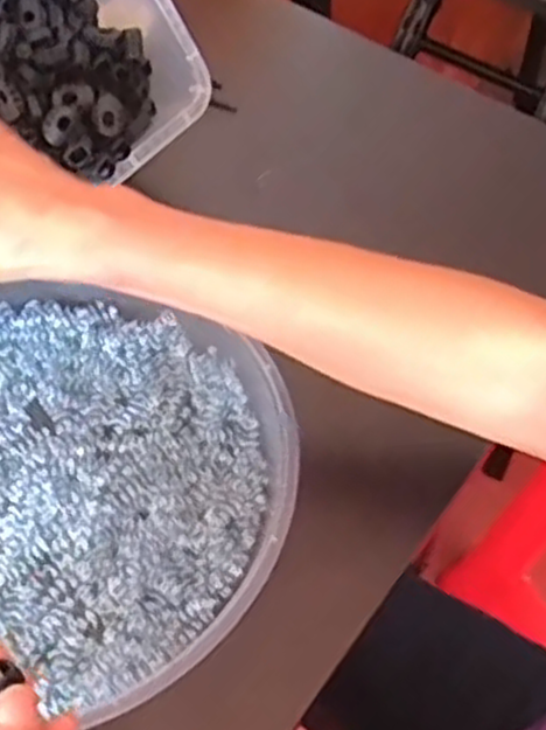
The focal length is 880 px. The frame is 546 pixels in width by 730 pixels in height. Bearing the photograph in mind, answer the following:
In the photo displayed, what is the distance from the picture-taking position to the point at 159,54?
19.80 inches

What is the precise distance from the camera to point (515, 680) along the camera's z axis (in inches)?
23.85

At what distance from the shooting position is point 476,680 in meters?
0.607

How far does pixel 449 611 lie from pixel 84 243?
16.76 inches

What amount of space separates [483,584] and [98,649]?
0.798 meters

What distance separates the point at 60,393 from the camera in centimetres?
46.2

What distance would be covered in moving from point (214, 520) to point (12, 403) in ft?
0.411

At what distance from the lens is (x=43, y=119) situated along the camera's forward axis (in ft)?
1.539

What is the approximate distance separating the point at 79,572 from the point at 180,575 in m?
0.045

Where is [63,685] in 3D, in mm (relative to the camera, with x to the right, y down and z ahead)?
(-86, 131, 379)

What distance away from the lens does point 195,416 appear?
17.79 inches

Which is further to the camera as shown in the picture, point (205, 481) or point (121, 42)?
point (121, 42)

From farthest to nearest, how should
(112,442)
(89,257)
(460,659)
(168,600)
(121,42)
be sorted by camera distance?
(460,659) → (121,42) → (112,442) → (168,600) → (89,257)

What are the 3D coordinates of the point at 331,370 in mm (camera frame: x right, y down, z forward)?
(26, 2, 389)

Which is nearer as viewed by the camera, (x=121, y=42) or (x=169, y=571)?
(x=169, y=571)

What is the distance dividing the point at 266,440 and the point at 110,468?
0.076m

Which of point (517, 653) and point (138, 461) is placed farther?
point (517, 653)

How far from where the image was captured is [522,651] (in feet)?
2.064

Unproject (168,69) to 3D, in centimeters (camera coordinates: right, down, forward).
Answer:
(-6.0, -17.0, 50.6)

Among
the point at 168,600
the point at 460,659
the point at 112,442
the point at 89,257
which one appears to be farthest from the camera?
the point at 460,659

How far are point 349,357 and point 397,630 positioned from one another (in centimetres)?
31.9

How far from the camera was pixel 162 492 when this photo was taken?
422mm

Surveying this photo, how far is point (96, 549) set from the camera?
40.9 cm
